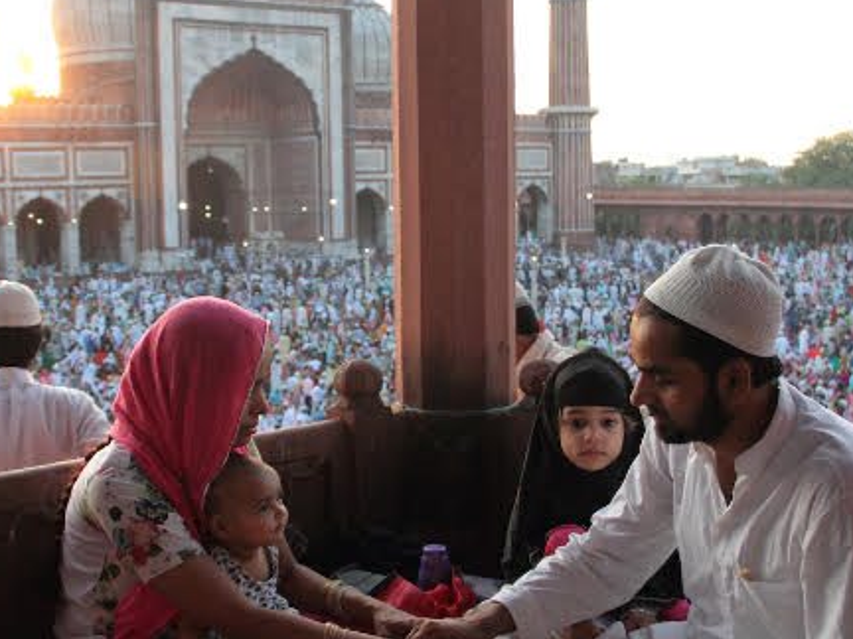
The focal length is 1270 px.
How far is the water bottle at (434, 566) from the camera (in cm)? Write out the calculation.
Opposite edges: (433, 543), (433, 588)
Physical size ≈ 8.7 cm
Apparent size = 588 - 543 = 45 px
Distance = focal length × physical size / apparent size = 1270 × 8.7 / 45 = 245.5 cm
